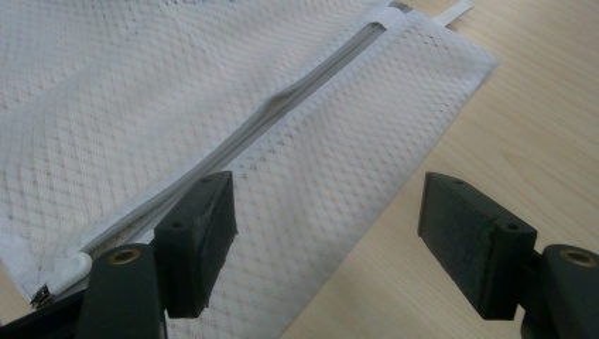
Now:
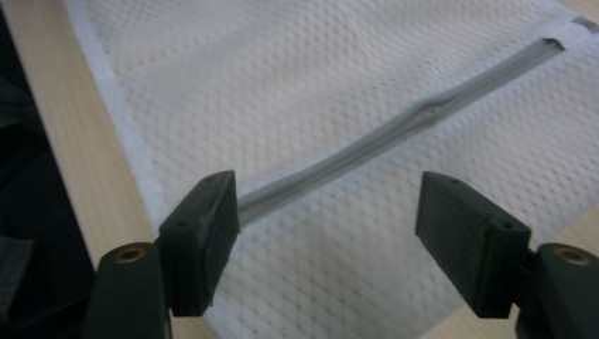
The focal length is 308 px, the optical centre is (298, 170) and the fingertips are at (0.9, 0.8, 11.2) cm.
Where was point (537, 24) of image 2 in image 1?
[363, 12]
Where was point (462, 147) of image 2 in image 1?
[314, 128]
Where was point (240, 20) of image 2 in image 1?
[86, 57]
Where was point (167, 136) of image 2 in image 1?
[19, 187]
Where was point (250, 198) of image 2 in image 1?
[122, 224]
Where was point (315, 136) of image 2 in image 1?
[179, 151]
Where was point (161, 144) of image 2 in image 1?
[15, 198]
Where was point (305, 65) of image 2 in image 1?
[160, 87]
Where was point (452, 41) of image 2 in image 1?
[295, 39]
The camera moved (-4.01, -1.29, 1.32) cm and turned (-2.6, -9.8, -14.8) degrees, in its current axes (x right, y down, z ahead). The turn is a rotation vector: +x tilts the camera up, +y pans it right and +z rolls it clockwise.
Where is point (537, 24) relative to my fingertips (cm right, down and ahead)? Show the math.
In image 1: (363, 12)
Lens distortion: small
With the camera's turn undone = (363, 12) rotated by (2.6, 9.8, 14.8) degrees = (467, 14)
Shift in x = 467 - 537 = -70 px
Pixels from centre = 467 - 298 = 169 px
Depth = (focal length * move right - pixels from centre * move ahead) / shift = (308 * (-4.01) - 169 * 1.32) / (-70) = (-1235.08 - 223.08) / (-70) = -1458.16 / (-70) = 20.8 cm
Right of the camera: about 16.3 cm
Down from the camera: about -10.0 cm
Offset = (right, down, depth) - fingertips = (16.3, -10.0, 20.8) - (0.9, 0.8, 11.2) = (15.4, -10.8, 9.6) cm
Between the fingers? no
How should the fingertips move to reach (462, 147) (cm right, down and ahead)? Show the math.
In image 1: (314, 128)
Lens distortion: small
With the camera's turn undone = (314, 128) rotated by (2.6, 9.8, 14.8) degrees = (380, 125)
Shift in x = 380 - 462 = -82 px
Pixels from centre = 380 - 298 = 82 px
Depth = (focal length * move right - pixels from centre * move ahead) / shift = (308 * (-4.01) - 82 * 1.32) / (-82) = (-1235.08 - 108.24) / (-82) = -1343.32 / (-82) = 16.4 cm
Right of the camera = (x - centre x) * depth / focal length = (462 - 298) * 16.4 / 308 = 8.7 cm
Down from the camera = (y - centre y) * depth / focal length = (147 - 170) * 16.4 / 308 = -1.2 cm
Offset = (right, down, depth) - fingertips = (8.7, -1.2, 16.4) - (0.9, 0.8, 11.2) = (7.8, -2.0, 5.2) cm
Between the fingers? no
